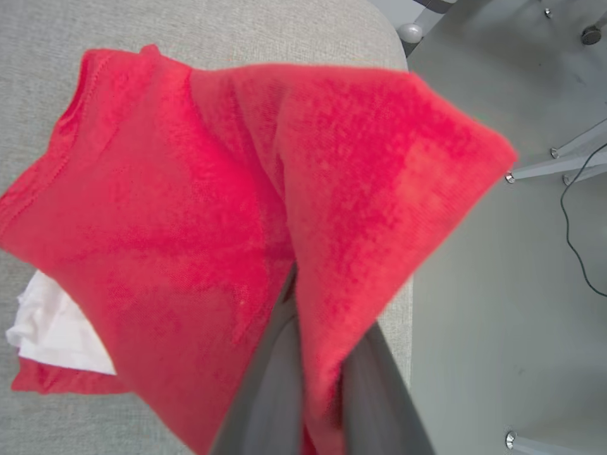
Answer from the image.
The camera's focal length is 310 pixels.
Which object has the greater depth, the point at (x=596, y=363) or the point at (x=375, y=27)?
the point at (x=596, y=363)
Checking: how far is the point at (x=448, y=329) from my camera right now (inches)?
32.3 inches
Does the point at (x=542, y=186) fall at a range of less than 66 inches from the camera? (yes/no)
yes
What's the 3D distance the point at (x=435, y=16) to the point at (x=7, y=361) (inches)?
25.1 inches
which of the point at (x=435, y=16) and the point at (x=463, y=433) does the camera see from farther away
the point at (x=463, y=433)
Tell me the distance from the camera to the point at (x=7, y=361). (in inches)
6.3 inches
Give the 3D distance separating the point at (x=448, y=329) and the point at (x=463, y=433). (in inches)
10.8 inches
